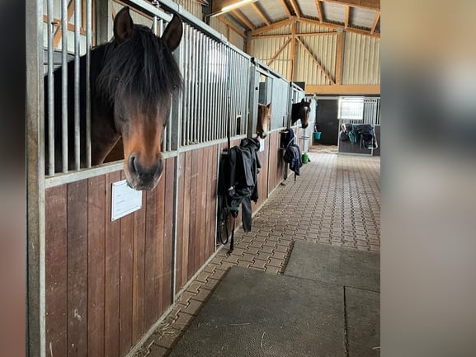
The breadth of the horse at (123, 99) is about 0.55 meters.
